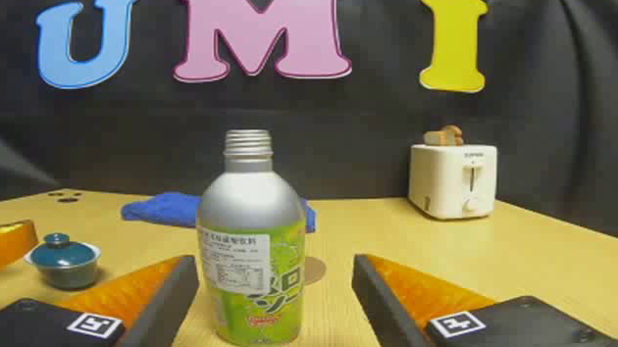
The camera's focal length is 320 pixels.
Compare the depth of point column 181, row 34 and point column 273, row 269. Which is farther? Reply in plain English.
Answer:
Between point column 181, row 34 and point column 273, row 269, the more distant from the lens is point column 181, row 34.
What's the z-distance of point column 337, row 11 from the camera in cm? Round it. Reply in plain English.
Answer:
The estimated depth of point column 337, row 11 from the camera is 57 cm.
What's the camera's distance to point column 250, row 79 in cm? Round it. Reply in plain English.
Answer:
The z-distance from the camera to point column 250, row 79 is 61 cm.
80 cm — is point column 447, row 128 closer than that to the camera? (Y/N)
Answer:
Y
How far is point column 447, row 128 located from point column 181, row 34 in cm? Round it. Reply in plain English.
Answer:
The distance of point column 447, row 128 from point column 181, row 34 is about 60 cm.
I want to know how far point column 337, row 11 is from point column 250, row 79. Report lengths in cm. Round it. Reply in plain English.
Answer:
Point column 337, row 11 and point column 250, row 79 sit about 25 cm from each other.
